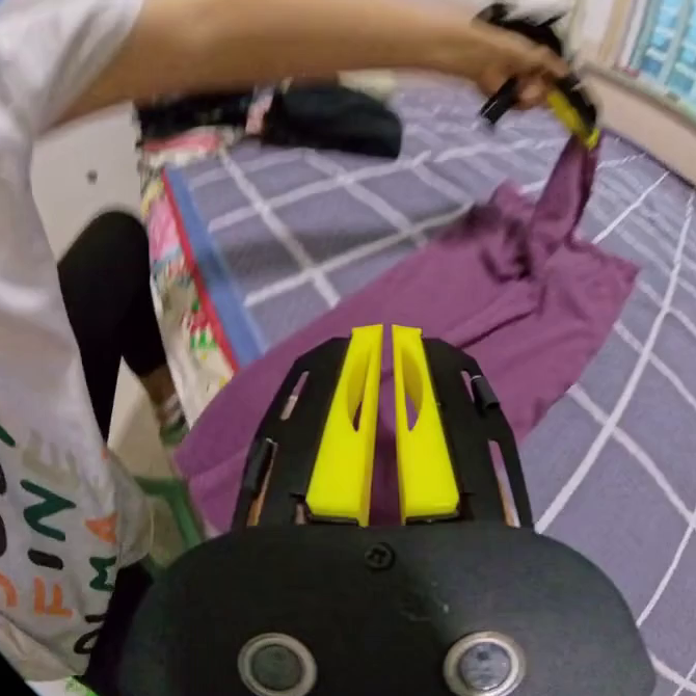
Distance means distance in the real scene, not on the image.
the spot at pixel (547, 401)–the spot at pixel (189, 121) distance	890 mm
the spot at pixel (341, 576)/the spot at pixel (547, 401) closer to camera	the spot at pixel (341, 576)
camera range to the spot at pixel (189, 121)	523 mm
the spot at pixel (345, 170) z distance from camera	494 mm
